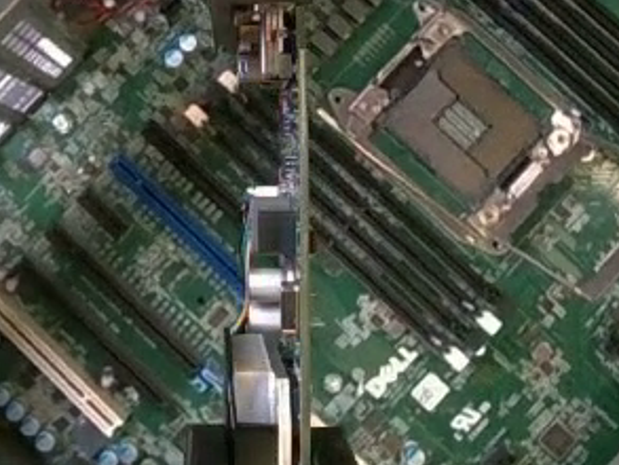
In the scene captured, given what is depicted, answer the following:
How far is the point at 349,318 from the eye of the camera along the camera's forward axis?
0.370 meters

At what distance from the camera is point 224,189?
361mm

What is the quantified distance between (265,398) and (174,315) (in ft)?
0.790

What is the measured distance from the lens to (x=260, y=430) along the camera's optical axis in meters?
0.129

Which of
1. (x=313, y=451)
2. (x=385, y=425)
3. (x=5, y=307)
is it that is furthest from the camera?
(x=385, y=425)

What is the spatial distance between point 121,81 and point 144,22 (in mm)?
28

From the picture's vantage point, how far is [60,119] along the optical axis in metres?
0.361

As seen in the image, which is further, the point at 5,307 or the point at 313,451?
the point at 5,307

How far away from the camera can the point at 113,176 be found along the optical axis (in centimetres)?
36.3

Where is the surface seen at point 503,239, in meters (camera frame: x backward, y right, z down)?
(-0.360, 0.079, 0.002)

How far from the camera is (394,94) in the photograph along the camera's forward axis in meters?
0.369

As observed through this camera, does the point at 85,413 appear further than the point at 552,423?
No

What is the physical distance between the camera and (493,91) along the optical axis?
0.371 m

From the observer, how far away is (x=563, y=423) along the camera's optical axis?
376mm

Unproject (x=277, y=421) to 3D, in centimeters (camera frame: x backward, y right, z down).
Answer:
(-12.9, -0.5, 2.8)

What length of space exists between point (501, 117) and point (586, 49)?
0.048m

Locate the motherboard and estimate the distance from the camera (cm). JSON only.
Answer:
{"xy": [541, 315], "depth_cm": 37.5}

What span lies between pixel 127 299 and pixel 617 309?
208 millimetres
